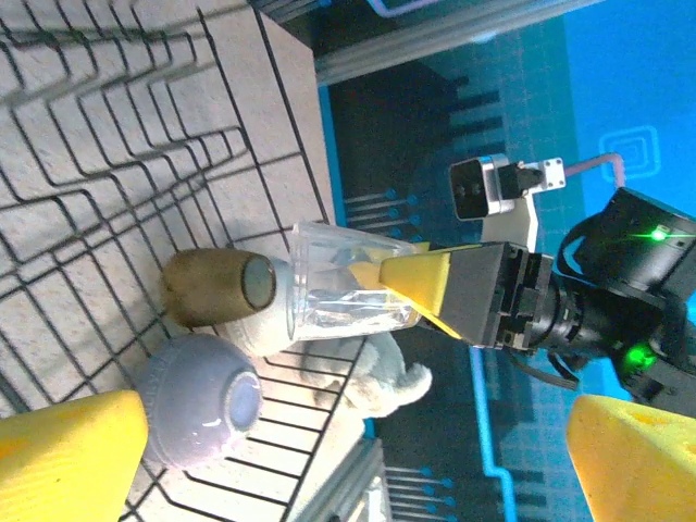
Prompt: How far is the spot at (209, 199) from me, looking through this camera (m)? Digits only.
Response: 0.438

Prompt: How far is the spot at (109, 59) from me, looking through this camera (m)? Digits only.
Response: 0.362

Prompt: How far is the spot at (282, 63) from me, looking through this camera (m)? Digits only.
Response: 0.652

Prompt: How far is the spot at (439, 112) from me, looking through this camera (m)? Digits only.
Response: 0.743

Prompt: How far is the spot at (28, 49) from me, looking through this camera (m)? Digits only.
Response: 0.299

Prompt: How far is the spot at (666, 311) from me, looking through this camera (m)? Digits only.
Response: 0.278

